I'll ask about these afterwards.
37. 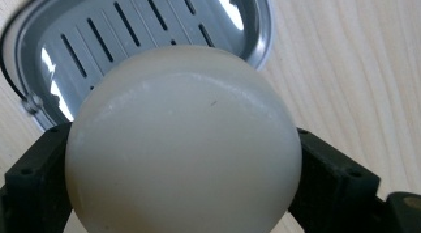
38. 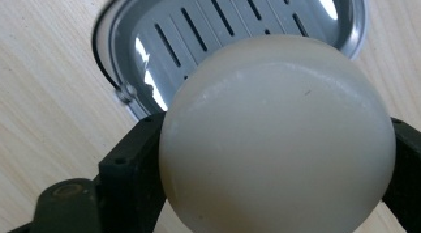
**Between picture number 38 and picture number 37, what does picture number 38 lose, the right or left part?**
Right.

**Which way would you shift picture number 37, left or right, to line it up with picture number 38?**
Right.

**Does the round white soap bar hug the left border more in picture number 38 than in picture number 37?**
No.

